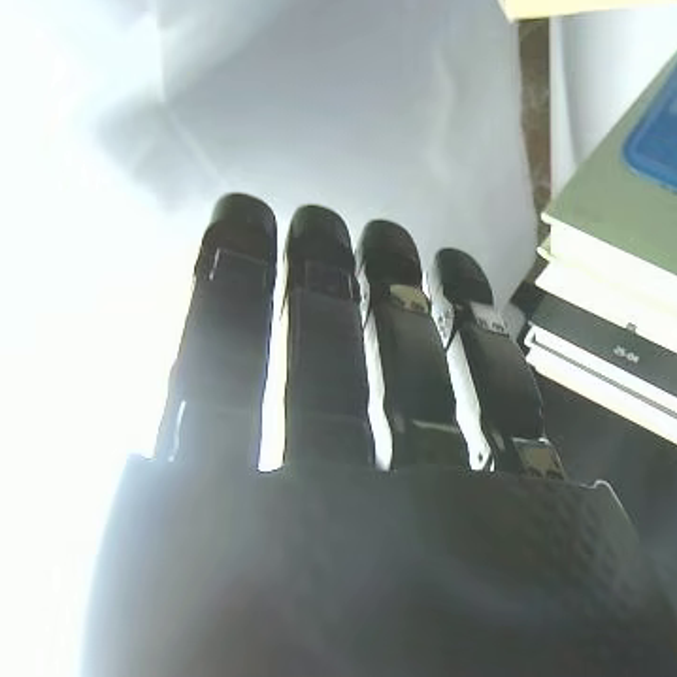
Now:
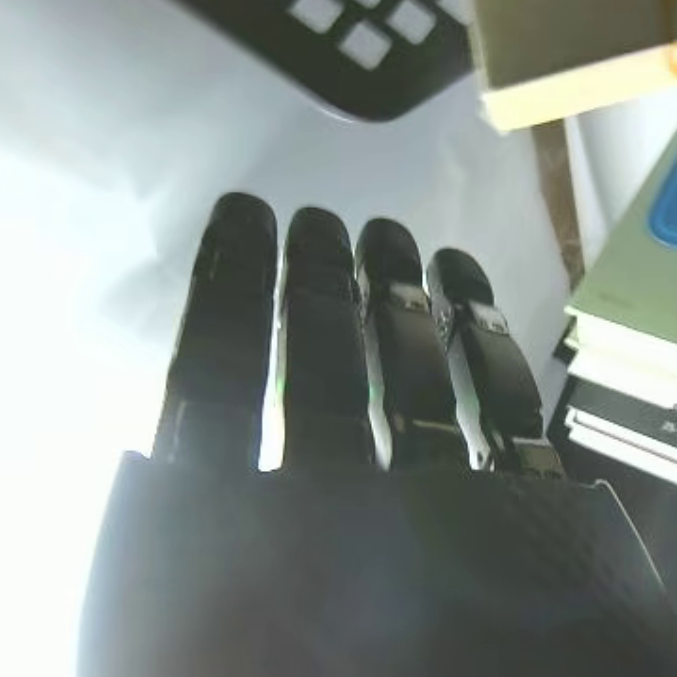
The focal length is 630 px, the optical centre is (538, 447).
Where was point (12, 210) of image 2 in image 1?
[40, 7]
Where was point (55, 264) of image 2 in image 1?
[69, 74]
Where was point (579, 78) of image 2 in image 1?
out of view
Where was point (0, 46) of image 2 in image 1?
out of view
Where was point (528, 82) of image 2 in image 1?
out of view
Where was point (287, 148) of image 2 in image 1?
[298, 18]
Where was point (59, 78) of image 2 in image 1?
out of view
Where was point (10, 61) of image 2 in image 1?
out of view
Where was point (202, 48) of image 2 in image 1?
out of view
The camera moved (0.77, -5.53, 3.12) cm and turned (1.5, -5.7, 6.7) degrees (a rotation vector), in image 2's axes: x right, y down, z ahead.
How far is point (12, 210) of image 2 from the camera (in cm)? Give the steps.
In image 1: (40, 7)
Lens distortion: too large to triangulate
Depth ≈ 22.8 cm
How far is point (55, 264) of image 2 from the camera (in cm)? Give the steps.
In image 1: (69, 74)
Lens distortion: too large to triangulate
Depth ≈ 25.3 cm
